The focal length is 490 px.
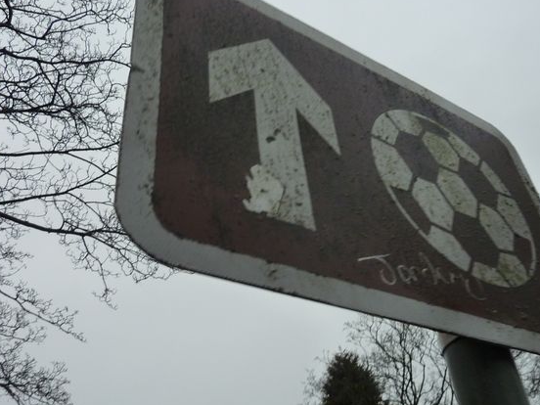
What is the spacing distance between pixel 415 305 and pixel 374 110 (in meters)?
0.57

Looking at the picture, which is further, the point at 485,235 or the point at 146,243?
the point at 485,235

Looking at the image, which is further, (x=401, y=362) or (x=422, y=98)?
(x=401, y=362)

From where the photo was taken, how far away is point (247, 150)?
3.07ft

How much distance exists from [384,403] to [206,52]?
1704 centimetres

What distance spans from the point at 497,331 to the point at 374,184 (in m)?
0.42

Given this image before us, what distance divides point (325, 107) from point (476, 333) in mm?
614

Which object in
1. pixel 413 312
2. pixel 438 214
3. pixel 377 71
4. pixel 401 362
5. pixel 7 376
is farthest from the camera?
pixel 401 362

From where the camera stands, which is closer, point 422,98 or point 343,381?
point 422,98

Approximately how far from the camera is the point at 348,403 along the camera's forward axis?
16140 mm

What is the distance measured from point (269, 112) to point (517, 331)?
0.73 meters

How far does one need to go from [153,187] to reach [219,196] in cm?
12

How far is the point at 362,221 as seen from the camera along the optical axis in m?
1.02

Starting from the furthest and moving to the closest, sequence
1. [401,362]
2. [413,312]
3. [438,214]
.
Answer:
[401,362], [438,214], [413,312]

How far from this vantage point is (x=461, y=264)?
1.11 m

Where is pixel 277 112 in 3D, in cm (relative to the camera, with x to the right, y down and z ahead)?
(2, -19, 105)

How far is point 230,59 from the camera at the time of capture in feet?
3.49

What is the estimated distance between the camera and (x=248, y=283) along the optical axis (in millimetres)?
772

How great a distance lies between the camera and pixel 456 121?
4.88ft

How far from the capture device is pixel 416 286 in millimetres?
978

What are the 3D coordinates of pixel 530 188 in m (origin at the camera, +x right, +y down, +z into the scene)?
(0.82, -0.05, 1.48)

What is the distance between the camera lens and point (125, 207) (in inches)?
29.1

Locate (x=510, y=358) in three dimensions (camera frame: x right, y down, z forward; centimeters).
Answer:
(52, 34, 101)
